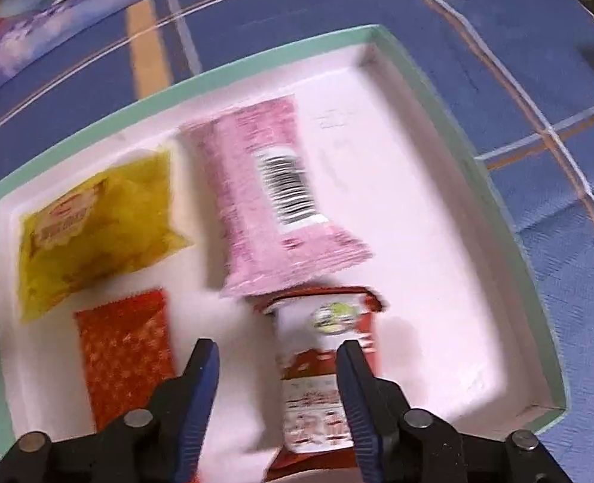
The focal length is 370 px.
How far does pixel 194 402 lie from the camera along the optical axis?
0.082 meters

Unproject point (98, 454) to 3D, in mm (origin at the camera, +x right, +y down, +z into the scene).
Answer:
(-41, 44, 59)

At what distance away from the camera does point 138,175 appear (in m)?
0.174

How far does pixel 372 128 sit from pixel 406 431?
17.0cm

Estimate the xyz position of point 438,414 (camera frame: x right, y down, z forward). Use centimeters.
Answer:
(6.8, 8.0, 15.0)

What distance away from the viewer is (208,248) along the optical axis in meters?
0.187

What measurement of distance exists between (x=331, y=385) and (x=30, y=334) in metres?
0.187

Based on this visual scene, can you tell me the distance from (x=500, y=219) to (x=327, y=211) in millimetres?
87

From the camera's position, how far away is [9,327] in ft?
0.597

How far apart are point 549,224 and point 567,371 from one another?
8.2cm

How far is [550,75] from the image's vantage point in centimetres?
20.6

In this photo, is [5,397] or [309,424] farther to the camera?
[5,397]

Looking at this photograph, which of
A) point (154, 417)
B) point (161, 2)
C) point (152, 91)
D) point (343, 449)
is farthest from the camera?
point (161, 2)

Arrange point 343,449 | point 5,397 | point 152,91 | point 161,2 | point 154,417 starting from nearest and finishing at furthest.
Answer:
point 154,417 → point 343,449 → point 5,397 → point 152,91 → point 161,2

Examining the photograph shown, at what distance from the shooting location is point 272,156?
0.157m

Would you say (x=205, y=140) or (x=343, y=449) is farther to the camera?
(x=205, y=140)

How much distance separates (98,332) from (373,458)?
0.523 feet

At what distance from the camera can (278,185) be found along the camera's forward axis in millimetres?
152

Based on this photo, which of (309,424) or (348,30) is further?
(348,30)

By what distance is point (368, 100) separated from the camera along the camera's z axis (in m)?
0.207

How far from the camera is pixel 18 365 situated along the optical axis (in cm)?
17.6

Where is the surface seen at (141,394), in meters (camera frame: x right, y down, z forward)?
(-0.074, 0.074, 0.156)

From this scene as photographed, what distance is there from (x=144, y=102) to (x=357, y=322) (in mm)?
169
